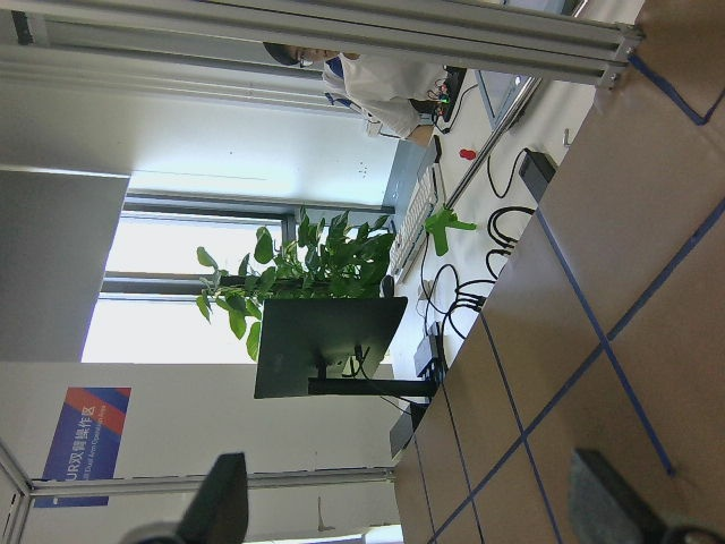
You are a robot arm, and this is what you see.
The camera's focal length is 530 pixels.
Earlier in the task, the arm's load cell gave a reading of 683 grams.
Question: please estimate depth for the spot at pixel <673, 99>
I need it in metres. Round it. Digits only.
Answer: 0.5

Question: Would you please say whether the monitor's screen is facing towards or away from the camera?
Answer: Facing away.

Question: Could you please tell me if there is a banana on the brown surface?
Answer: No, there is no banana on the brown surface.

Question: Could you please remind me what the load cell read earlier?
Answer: The load cell read 683 grams.

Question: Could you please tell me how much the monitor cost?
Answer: Can't tell from the photo.

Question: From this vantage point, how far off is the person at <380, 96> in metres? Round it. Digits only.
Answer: 1.7

